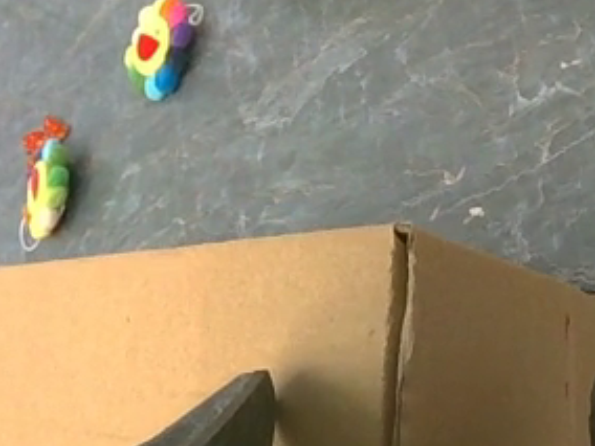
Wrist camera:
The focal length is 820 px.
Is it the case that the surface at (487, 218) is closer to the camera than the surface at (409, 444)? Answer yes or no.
No
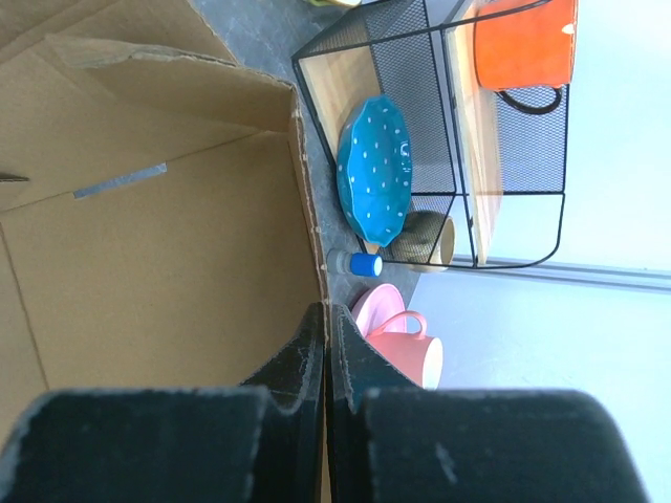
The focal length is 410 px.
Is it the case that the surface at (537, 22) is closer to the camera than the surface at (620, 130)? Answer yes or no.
Yes
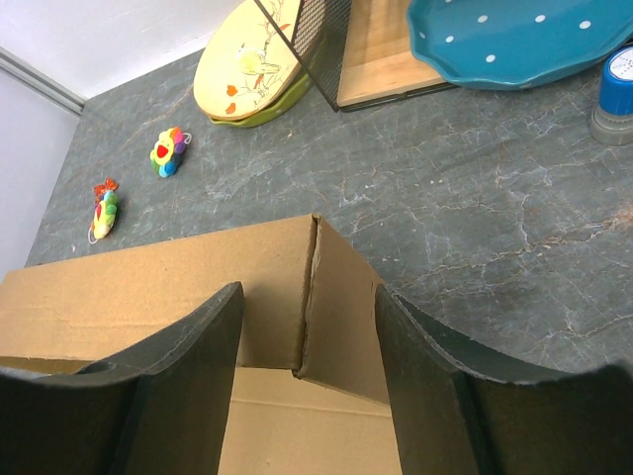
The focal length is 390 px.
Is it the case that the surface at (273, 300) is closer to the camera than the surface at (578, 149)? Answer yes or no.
Yes
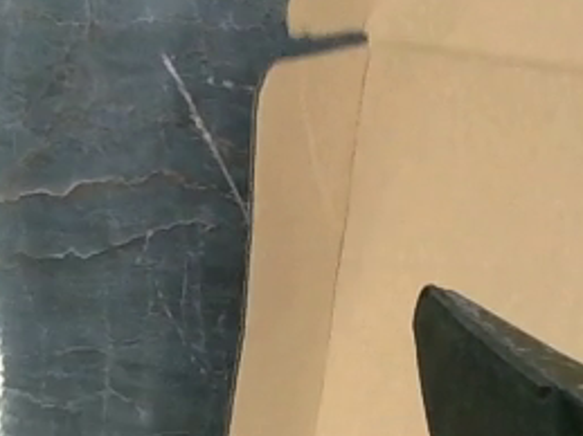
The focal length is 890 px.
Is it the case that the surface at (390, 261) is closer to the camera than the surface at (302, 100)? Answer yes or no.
No
